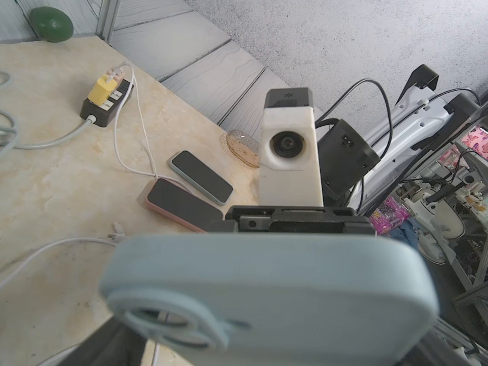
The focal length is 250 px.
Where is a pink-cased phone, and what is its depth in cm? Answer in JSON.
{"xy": [182, 206], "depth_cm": 36.7}
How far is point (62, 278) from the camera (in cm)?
27.1
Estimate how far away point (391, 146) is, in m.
0.418
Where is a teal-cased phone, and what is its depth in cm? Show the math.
Pixel: (202, 176)
Edge pixels: (174, 155), (228, 198)
Span in pixels = √((228 − 174)² + (198 − 155)²) = 69 px
Physical span ≈ 11.3 cm
Depth = focal length × physical span / span in pixels = 250 × 11.3 / 69 = 40.9 cm
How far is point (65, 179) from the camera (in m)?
0.325
